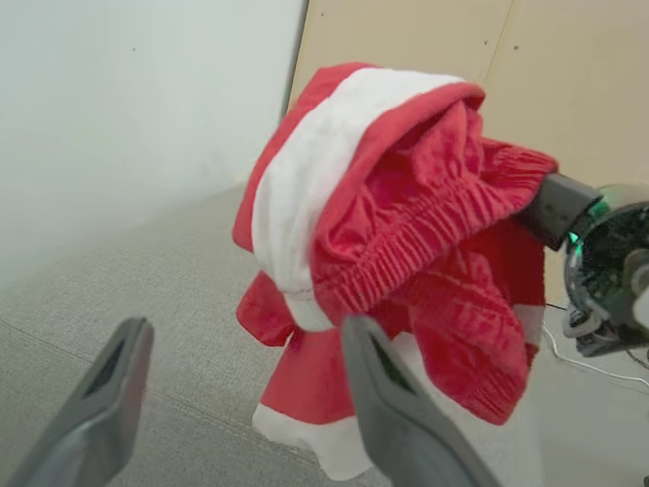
The vector from point 545,390 to the seat at 157,429 has a length of 42 inches.
The vector from point 213,63 to point 333,124 has a length of 42 inches.
The vector from point 202,293 to point 94,341 has a length of 5 inches.
The vector from point 136,137 to point 637,49 has a length of 53 inches.
